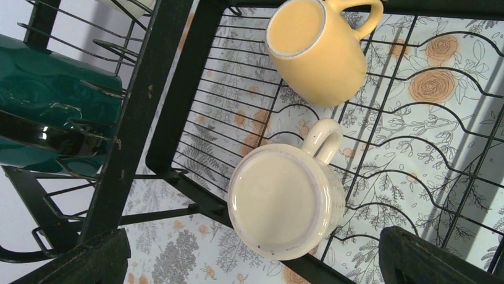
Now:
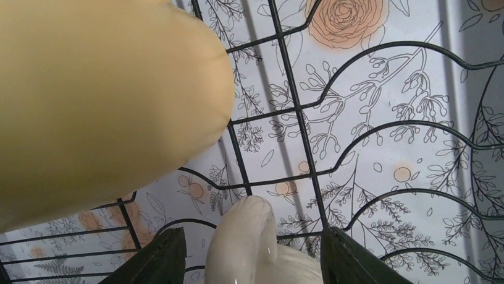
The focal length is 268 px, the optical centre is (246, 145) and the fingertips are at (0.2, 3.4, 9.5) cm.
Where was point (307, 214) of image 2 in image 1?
[351, 172]
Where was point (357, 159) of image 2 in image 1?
[393, 158]
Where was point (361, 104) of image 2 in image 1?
[412, 132]
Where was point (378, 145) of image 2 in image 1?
[408, 156]
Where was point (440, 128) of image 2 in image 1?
[445, 164]
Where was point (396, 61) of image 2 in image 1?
[441, 121]
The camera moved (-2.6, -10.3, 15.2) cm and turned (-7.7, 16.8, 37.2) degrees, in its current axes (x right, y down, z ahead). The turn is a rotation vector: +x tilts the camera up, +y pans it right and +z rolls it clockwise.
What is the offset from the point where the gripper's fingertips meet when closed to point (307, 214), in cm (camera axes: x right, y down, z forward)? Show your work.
Same point in image 1: (351, 172)
Lens distortion: small
Without the rotation = (351, 172) rotated by (7.7, -16.8, -37.2) degrees = (257, 96)
Parallax in y = 96 - 214 = -118 px
Pixels from centre = 96 - 145 = -49 px
Depth = (focal length * move down - pixels from centre * move ahead) / parallax = (268 * (-10.3) - (-49) * 15.2) / (-118) = (-2760.4 - (-744.8)) / (-118) = -2015.6 / (-118) = 17.1 cm
Right of the camera = (x - centre x) * depth / focal length = (307 - 246) * 17.1 / 268 = 3.9 cm
Down from the camera = (y - centre y) * depth / focal length = (214 - 145) * 17.1 / 268 = 4.4 cm
From the fingertips = (right, down, depth) - fingertips = (3.9, 4.4, 17.1) - (0.2, 3.4, 9.5) = (3.7, 1.0, 7.6) cm
Would closing now pinch that exact spot? no
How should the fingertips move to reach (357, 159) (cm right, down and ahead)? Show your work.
Same point in image 1: (393, 158)
Lens distortion: small
Without the rotation = (393, 158) rotated by (7.7, -16.8, -37.2) degrees = (279, 64)
Parallax in y = 64 - 159 = -95 px
Pixels from centre = 64 - 145 = -81 px
Depth = (focal length * move down - pixels from centre * move ahead) / parallax = (268 * (-10.3) - (-81) * 15.2) / (-95) = (-2760.4 - (-1231.2)) / (-95) = -1529.2 / (-95) = 16.1 cm
Right of the camera = (x - centre x) * depth / focal length = (357 - 246) * 16.1 / 268 = 6.7 cm
Down from the camera = (y - centre y) * depth / focal length = (159 - 145) * 16.1 / 268 = 0.8 cm
From the fingertips = (right, down, depth) - fingertips = (6.7, 0.8, 16.1) - (0.2, 3.4, 9.5) = (6.5, -2.6, 6.6) cm
Would closing now pinch that exact spot? no
